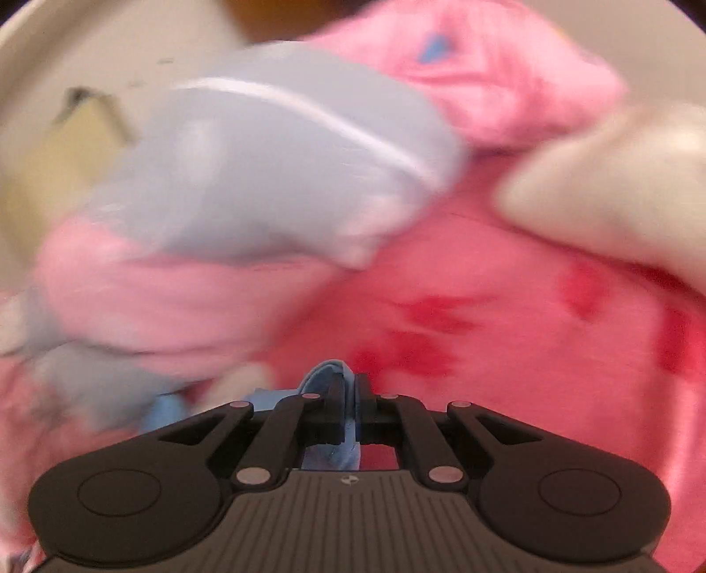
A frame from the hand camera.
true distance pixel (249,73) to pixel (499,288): 24.9cm.
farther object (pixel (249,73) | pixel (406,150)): Pixel (406,150).
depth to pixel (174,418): 25.7cm.
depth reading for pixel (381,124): 24.9cm.
